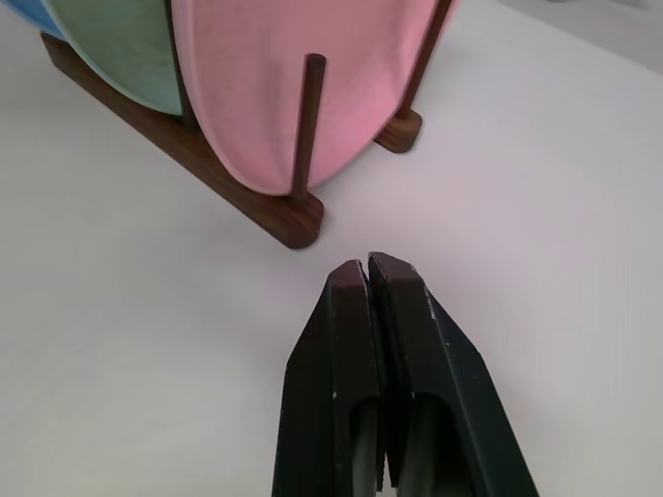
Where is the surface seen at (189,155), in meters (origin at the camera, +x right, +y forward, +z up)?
(-0.077, 0.229, 0.052)

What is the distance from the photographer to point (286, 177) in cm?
19.9

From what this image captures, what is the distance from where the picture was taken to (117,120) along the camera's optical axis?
257 mm

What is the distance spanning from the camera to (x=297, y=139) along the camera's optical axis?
0.588ft

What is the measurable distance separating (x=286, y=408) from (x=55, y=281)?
0.583ft

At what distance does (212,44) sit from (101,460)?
0.157m

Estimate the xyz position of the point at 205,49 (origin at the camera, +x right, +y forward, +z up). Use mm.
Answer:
(-39, 131, 64)

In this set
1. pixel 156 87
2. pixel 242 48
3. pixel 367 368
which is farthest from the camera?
pixel 156 87

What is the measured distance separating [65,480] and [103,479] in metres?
0.013

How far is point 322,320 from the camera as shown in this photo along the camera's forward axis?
0.071m

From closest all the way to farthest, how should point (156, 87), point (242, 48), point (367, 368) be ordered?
point (367, 368) < point (242, 48) < point (156, 87)

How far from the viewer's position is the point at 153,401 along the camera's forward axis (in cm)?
16.7

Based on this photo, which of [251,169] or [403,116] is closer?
[251,169]

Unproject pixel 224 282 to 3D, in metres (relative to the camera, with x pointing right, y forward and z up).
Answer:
(-0.050, 0.203, -0.017)

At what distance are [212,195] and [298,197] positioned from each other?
0.059 m

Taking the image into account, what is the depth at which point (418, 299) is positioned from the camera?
0.236ft

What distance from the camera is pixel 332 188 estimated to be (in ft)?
0.805

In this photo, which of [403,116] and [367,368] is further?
[403,116]

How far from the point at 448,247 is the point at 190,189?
150mm

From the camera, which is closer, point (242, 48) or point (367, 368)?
point (367, 368)

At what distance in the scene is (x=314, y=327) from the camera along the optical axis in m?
0.071

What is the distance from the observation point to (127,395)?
16.7 centimetres

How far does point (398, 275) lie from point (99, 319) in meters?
0.159
